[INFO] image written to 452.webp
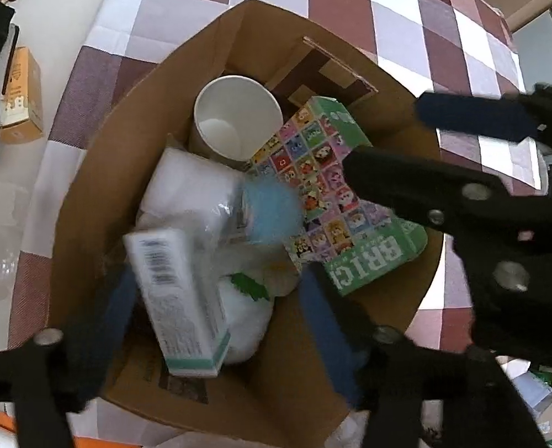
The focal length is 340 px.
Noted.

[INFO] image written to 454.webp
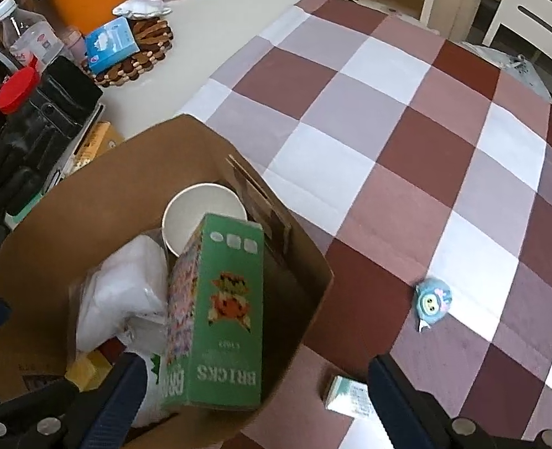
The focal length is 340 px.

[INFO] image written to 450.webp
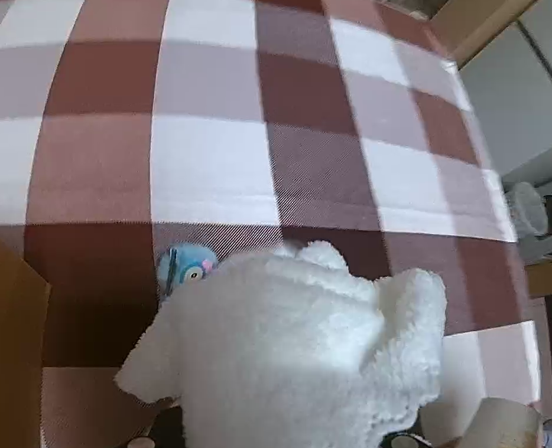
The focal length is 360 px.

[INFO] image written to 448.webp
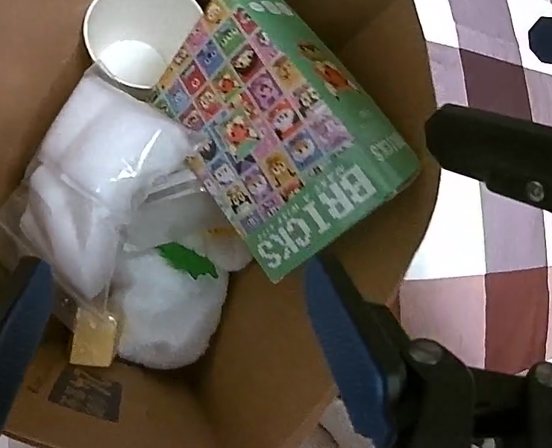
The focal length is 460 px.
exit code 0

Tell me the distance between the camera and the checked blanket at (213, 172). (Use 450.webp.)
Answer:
Maybe 0.303 meters.
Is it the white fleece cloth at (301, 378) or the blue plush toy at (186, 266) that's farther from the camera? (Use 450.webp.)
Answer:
I'd go with the blue plush toy.
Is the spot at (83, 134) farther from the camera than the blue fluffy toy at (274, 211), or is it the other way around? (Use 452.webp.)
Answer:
The spot at (83, 134) is more distant.
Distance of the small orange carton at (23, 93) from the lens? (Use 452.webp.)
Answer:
The depth is 0.219 meters.
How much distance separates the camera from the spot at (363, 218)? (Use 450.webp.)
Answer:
The spot at (363, 218) sits about 0.336 meters away.
